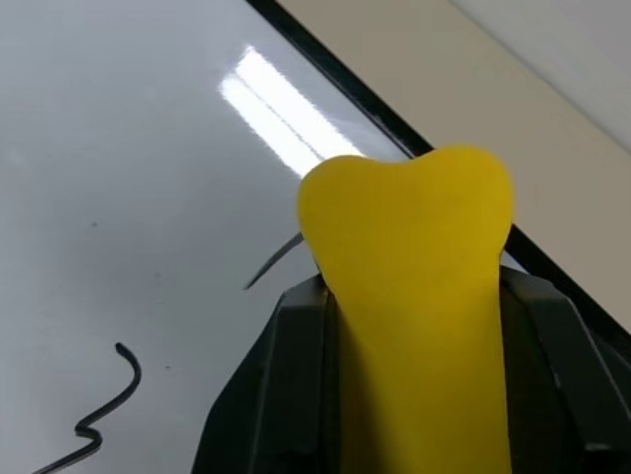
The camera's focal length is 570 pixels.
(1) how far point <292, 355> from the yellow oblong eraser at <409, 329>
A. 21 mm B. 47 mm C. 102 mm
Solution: A. 21 mm
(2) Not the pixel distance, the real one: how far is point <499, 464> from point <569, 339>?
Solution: 22 mm
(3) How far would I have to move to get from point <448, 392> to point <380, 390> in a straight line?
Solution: 10 mm
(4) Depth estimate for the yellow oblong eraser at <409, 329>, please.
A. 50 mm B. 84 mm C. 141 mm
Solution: B. 84 mm
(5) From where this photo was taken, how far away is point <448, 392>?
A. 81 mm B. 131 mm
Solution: A. 81 mm
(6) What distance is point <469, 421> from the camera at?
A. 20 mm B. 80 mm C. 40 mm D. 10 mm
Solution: B. 80 mm
